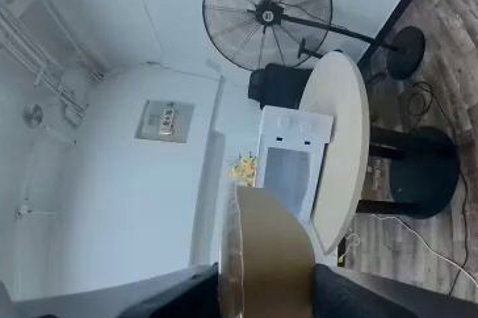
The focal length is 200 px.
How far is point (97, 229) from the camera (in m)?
1.490
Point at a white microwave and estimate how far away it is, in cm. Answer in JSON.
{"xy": [293, 137], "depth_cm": 69.6}
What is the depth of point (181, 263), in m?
1.535
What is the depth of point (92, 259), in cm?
140.2
